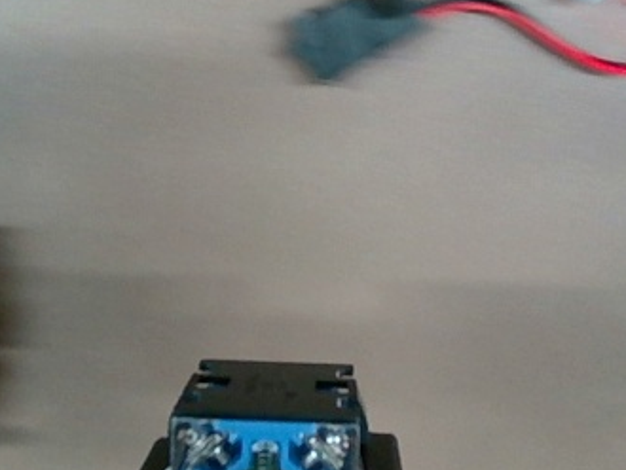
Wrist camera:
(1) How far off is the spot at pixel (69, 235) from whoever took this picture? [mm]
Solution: Approx. 235 mm
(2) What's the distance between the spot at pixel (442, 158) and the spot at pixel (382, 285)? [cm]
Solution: Approx. 5 cm
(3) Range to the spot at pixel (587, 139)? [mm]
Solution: Approx. 225 mm
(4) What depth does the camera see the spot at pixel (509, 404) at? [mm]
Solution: Approx. 250 mm
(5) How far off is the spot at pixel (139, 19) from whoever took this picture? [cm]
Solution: Approx. 22 cm
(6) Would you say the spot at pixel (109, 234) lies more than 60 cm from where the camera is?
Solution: No
